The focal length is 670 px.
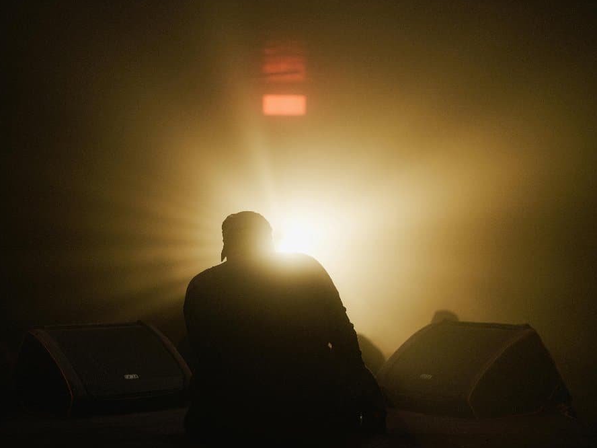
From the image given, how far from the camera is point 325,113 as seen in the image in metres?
5.02

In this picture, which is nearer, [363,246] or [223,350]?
[223,350]

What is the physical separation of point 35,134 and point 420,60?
2855 mm

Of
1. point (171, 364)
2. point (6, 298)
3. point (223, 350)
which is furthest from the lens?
point (6, 298)

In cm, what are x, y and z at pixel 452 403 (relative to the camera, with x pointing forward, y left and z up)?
(310, -70, -82)

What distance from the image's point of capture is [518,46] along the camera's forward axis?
4903mm

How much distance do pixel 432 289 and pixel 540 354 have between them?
1.78 meters

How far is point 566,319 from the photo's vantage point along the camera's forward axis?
4.77m

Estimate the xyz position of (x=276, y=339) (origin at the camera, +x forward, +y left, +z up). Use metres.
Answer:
(2.04, 0.07, -0.35)

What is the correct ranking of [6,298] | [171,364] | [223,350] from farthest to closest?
[6,298] > [171,364] > [223,350]

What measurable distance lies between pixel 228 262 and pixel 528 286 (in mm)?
3341

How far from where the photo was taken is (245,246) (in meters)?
2.13

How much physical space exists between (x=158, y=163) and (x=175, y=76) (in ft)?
2.12

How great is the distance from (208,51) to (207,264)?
155 cm

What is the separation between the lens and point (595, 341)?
4.72m

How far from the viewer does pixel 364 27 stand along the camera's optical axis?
4.91m

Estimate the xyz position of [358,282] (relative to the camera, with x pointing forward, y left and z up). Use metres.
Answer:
(4.95, -0.44, -0.43)

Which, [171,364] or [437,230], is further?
[437,230]

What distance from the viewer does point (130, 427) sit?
2917mm

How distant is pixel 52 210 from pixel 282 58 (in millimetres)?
1996

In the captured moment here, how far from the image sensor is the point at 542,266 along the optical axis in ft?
15.9

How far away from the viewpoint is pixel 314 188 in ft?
16.2

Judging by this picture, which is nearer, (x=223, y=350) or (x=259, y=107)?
(x=223, y=350)
